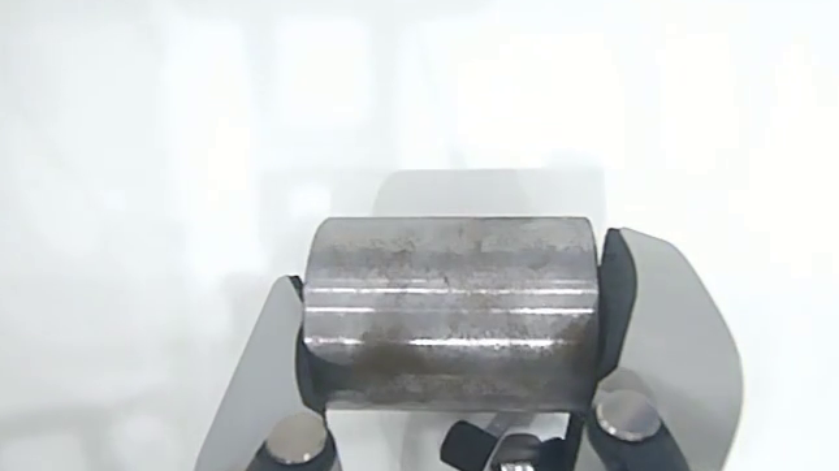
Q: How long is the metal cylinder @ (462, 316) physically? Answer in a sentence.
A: In real life, the metal cylinder @ (462, 316) is about 5.2 cm long.
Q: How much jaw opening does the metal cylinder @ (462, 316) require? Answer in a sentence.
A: Edge to edge, the metal cylinder @ (462, 316) spans 3.6 cm.
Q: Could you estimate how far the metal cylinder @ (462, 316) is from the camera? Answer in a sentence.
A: The metal cylinder @ (462, 316) is at a depth of 11.2 cm.
